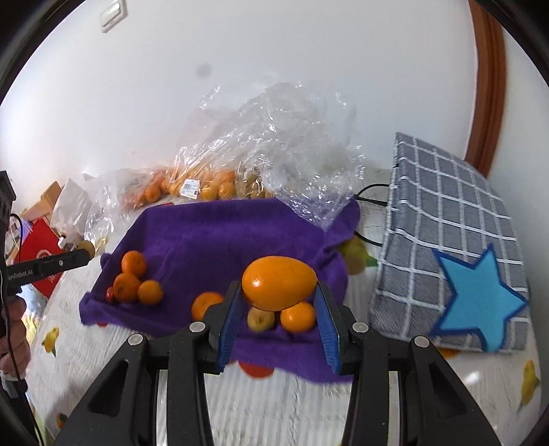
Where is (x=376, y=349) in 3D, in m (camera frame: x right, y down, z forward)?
(0.036, 0.042, 0.063)

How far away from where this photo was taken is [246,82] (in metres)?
0.331

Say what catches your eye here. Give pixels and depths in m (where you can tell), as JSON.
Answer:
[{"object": "smooth oval orange fruit", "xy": [279, 286], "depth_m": 0.109}, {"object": "blue star", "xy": [479, 298]}, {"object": "red box", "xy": [41, 247]}]

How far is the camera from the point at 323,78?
311 mm

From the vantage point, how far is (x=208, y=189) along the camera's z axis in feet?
1.227

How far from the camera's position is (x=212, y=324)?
0.262ft

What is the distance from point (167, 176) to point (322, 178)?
36.6 cm

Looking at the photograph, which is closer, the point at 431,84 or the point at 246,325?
the point at 246,325

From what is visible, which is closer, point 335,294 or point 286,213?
point 335,294

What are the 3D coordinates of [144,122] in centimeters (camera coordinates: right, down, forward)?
(-33.4, -27.5, 39.6)

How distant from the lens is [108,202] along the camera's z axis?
358 mm

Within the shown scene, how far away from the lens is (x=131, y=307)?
0.738 ft

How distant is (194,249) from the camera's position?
0.295 m

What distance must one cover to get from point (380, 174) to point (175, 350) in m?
0.452

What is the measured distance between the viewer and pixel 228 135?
37.9cm

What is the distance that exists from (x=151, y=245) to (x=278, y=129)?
28.7 cm

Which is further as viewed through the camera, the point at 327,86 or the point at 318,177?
the point at 327,86

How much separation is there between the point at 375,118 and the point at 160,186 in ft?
1.637
